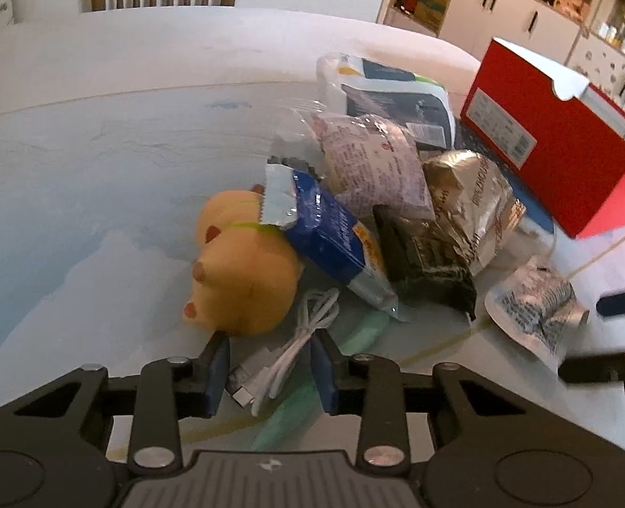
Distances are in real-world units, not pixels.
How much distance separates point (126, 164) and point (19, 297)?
11.8 cm

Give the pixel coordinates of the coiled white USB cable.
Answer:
(300,343)

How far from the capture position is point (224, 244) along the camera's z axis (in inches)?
5.92

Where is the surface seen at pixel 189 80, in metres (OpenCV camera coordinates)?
(-0.114, -0.166, 0.332)

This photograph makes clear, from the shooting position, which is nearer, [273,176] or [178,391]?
[178,391]

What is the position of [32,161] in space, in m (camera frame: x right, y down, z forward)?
(-0.192, -0.064, 0.214)

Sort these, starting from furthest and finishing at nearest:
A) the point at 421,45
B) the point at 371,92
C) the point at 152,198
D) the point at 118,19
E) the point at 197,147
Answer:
the point at 421,45
the point at 118,19
the point at 371,92
the point at 197,147
the point at 152,198

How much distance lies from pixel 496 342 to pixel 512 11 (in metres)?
2.51

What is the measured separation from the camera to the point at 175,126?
0.27 metres

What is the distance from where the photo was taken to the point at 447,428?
0.08 metres

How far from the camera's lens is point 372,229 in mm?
213

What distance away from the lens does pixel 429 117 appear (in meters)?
0.29

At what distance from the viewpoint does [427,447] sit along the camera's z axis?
6.29 inches

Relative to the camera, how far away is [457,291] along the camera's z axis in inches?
8.11

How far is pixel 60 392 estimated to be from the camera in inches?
2.93

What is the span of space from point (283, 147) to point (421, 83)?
0.15 meters

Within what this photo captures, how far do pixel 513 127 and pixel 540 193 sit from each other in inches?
2.92

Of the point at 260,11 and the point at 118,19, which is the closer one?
the point at 118,19
